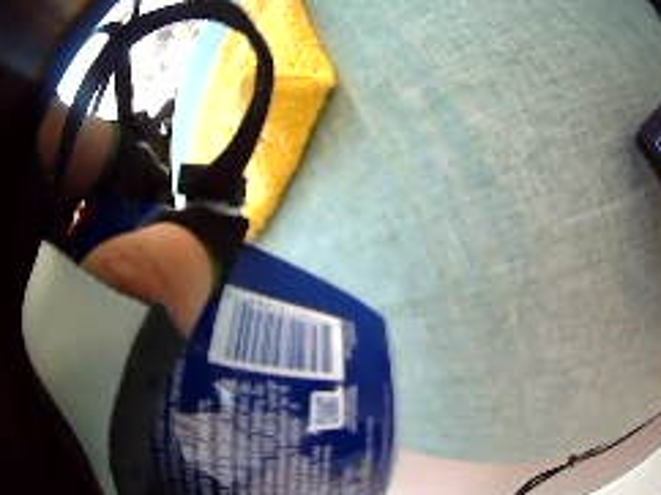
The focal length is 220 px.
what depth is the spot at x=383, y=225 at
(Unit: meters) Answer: Roughly 0.119 meters.
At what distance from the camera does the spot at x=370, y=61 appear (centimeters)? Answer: Roughly 10.1 centimeters.
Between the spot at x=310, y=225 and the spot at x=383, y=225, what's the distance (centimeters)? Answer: Roughly 5.7 centimeters.
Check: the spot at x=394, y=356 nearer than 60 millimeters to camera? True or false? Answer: False.
